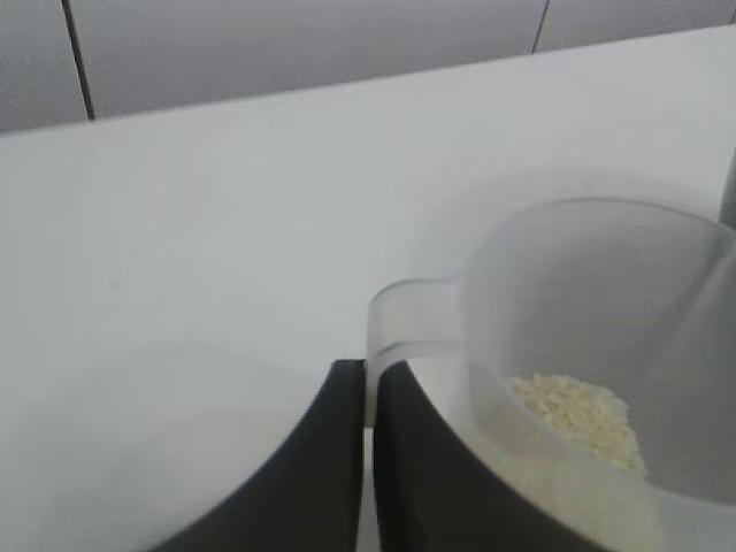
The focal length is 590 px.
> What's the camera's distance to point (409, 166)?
Depth: 358 mm.
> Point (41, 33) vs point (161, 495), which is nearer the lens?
The nearer one is point (161, 495).
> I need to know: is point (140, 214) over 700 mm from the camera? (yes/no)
no
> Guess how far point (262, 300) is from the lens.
Roughly 263 mm from the viewpoint.
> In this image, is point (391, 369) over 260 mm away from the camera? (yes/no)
no
